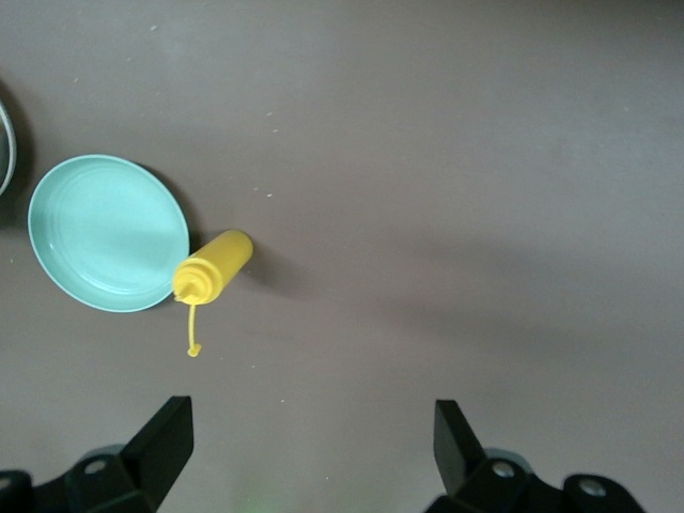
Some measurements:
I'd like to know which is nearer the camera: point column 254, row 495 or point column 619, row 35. point column 619, row 35
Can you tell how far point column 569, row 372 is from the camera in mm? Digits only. 566
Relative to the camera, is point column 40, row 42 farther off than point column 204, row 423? no
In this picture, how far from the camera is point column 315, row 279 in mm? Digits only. 538
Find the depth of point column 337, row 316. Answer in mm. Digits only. 552
